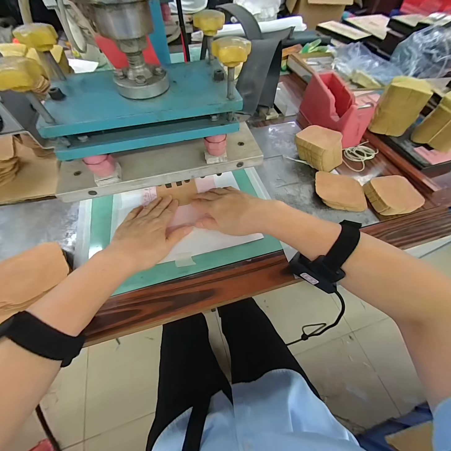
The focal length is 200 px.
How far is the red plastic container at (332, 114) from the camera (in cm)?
50.7
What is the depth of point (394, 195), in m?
0.388
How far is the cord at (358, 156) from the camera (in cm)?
48.3
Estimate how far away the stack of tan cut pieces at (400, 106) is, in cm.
46.3
